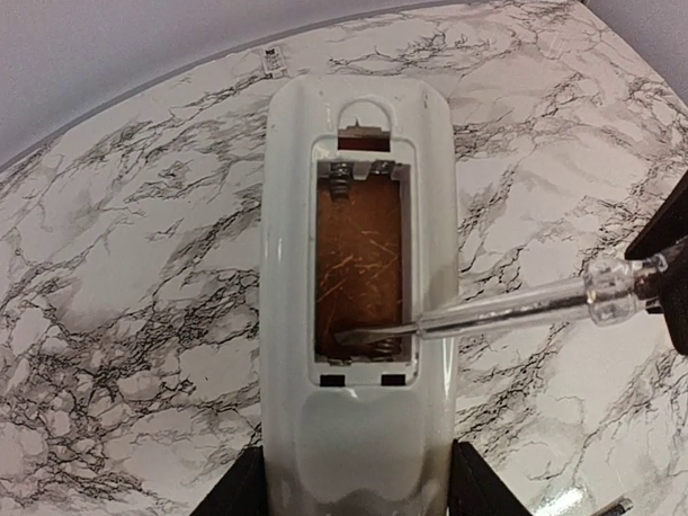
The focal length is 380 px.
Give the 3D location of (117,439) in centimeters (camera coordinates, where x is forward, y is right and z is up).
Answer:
(23.1, -17.3, -13.6)

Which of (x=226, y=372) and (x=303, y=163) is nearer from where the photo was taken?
(x=303, y=163)

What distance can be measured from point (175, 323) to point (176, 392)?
0.171 ft

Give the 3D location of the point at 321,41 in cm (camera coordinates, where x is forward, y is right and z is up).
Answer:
(39.5, -2.7, 25.2)

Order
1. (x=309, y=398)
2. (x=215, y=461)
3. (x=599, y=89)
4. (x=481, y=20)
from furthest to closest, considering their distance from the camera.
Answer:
(x=481, y=20) > (x=599, y=89) > (x=215, y=461) > (x=309, y=398)

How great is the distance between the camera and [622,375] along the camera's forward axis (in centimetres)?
23.3

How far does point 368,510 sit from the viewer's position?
0.08 metres

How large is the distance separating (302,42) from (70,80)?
29.3 cm

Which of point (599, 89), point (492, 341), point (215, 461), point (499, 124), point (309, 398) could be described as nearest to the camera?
point (309, 398)

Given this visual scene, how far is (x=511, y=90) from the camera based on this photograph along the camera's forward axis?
1.162 ft

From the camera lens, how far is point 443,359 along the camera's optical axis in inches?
3.29

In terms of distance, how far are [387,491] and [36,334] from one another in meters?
0.35

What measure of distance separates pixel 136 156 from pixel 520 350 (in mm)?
388

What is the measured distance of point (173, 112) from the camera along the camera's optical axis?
360 mm

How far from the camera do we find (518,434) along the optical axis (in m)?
0.22

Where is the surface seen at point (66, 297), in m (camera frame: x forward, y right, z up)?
(0.279, -0.250, -0.034)

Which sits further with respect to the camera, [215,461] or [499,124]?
[499,124]

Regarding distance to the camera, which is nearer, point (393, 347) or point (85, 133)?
point (393, 347)

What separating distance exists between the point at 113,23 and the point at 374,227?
43.9cm

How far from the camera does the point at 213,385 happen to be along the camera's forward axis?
0.813 feet

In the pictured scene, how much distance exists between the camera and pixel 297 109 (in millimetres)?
89

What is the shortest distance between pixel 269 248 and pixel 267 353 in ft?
0.08

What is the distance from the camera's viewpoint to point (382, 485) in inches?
3.05
